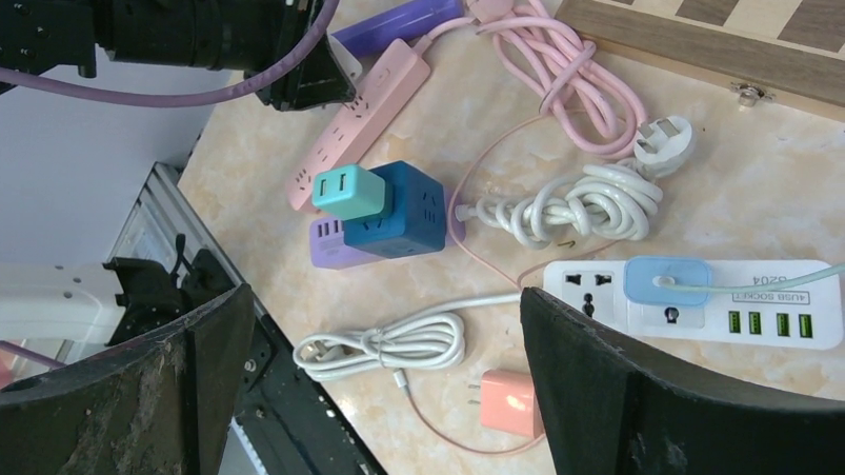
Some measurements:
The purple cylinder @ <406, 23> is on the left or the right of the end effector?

Right

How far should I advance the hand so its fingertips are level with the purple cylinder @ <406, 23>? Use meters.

Approximately 0.354 meters

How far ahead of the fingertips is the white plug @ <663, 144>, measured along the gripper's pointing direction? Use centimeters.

Approximately 14.3 centimeters

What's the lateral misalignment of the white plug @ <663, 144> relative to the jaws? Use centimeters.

Right 16.9 centimeters

